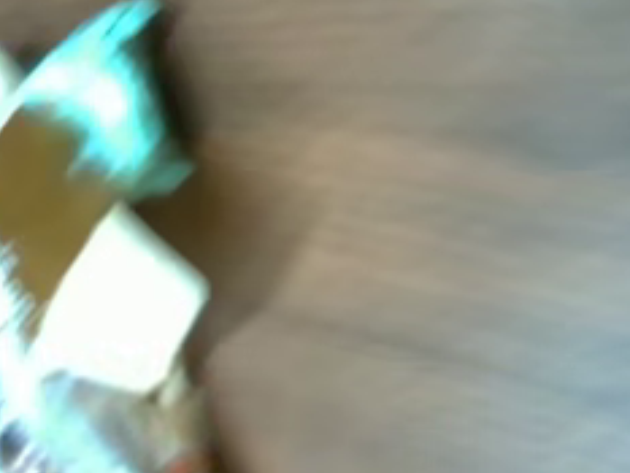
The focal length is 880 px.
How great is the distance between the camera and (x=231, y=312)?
367 millimetres

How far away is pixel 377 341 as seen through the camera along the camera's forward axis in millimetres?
330

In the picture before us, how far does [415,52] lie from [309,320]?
119 millimetres

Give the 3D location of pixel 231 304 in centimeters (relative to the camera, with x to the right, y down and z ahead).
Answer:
(-3.3, 2.7, 36.5)

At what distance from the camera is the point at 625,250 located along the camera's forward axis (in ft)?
0.853

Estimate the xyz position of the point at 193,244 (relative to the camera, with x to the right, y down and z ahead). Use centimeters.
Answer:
(-4.8, 0.3, 36.4)

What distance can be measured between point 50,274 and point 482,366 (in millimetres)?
149

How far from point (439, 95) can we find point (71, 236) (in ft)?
0.425

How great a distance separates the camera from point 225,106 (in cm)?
32.6

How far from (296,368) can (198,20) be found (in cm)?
14.2

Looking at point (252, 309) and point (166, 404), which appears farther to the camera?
point (166, 404)

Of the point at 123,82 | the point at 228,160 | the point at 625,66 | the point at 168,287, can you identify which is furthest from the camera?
the point at 228,160

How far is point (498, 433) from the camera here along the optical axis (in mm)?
315

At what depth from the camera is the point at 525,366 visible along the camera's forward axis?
0.297 metres

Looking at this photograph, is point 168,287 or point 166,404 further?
point 166,404

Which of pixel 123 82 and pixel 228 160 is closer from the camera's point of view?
pixel 123 82

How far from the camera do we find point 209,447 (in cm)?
40.8

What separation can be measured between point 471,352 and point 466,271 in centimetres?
3.1

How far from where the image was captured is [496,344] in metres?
0.301

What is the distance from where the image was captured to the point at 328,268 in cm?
32.8

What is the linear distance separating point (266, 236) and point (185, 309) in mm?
68

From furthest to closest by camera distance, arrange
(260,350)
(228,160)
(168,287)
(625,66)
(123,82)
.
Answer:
(260,350)
(228,160)
(123,82)
(168,287)
(625,66)

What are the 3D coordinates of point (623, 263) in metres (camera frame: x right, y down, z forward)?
(0.094, 0.008, 0.262)
